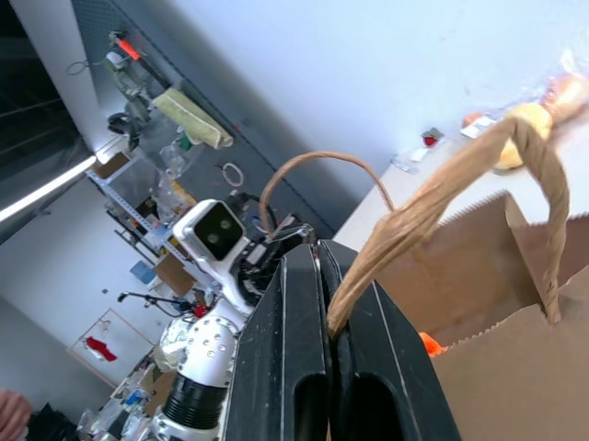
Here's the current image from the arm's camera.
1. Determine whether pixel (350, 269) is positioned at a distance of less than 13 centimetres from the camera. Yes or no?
Yes
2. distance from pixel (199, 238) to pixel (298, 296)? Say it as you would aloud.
Twenty-four centimetres
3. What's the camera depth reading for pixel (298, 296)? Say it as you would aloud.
Seven centimetres
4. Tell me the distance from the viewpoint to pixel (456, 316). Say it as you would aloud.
Thirty-three centimetres
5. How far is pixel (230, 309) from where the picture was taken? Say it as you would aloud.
Thirty-four centimetres
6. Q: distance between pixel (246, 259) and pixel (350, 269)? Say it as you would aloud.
Twenty-five centimetres
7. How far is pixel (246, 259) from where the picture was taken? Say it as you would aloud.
Thirty-one centimetres
